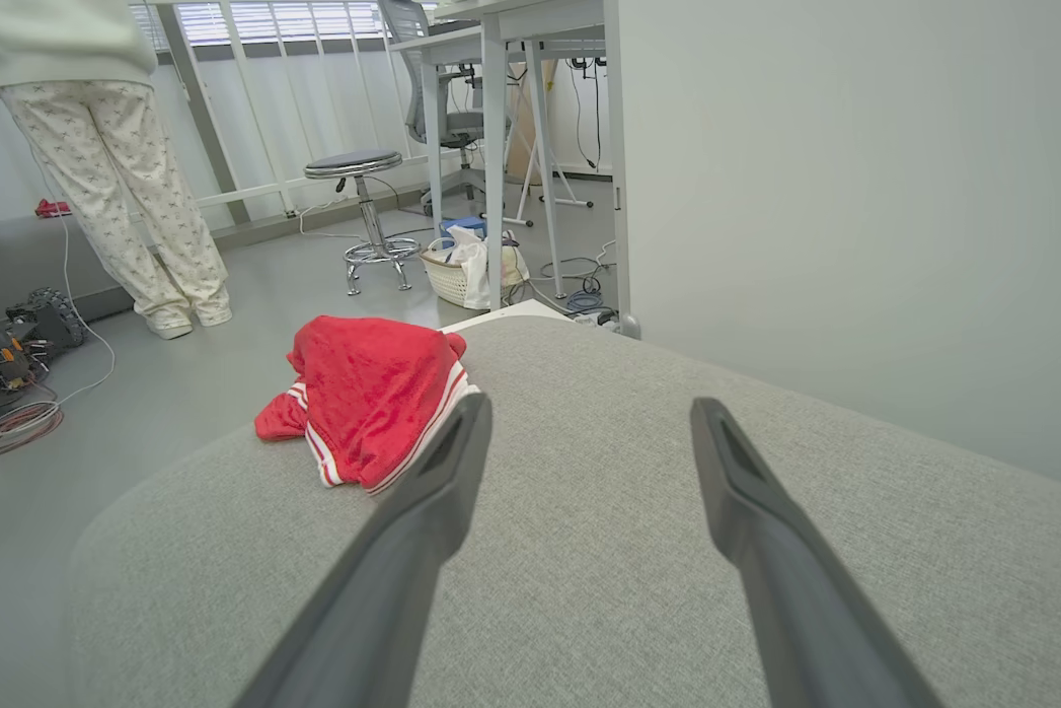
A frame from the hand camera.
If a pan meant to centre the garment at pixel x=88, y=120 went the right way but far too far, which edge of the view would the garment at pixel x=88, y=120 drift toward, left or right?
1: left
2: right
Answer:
2: right
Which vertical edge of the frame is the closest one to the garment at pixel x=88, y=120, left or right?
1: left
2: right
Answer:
1: left
